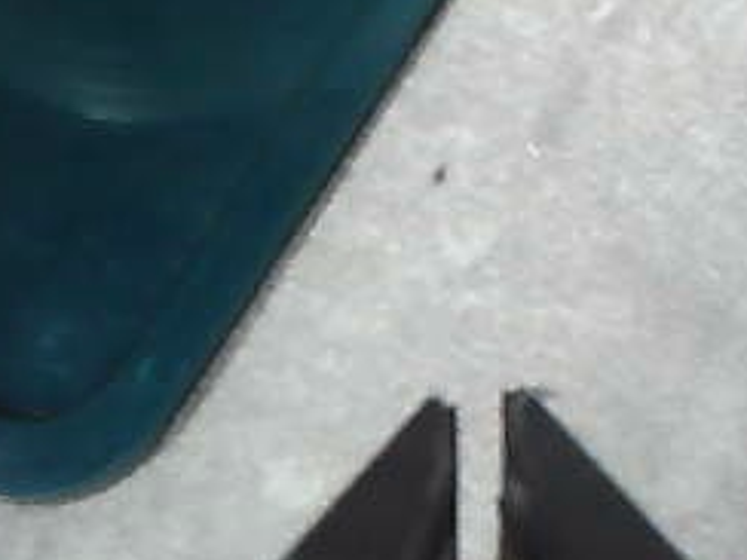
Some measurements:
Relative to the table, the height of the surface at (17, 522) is 0.0 cm.
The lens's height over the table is 24.3 cm.
